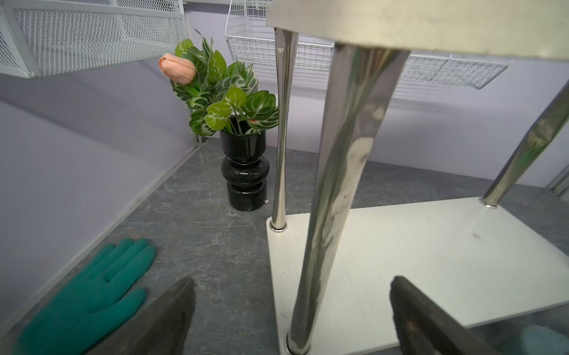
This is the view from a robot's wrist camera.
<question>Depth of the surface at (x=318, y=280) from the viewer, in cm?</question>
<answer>13.7 cm from the camera.</answer>
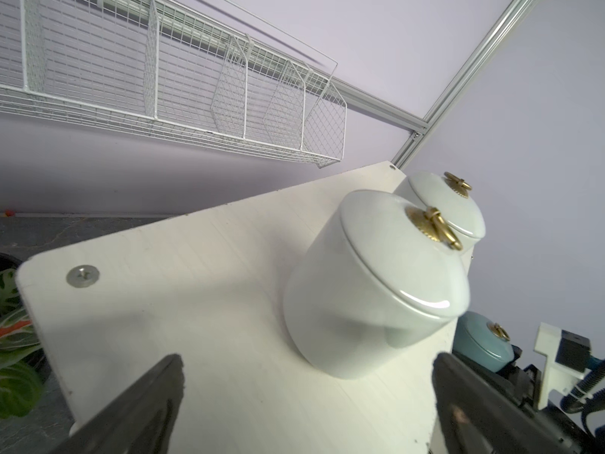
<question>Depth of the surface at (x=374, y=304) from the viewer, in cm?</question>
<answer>10.7 cm from the camera.</answer>
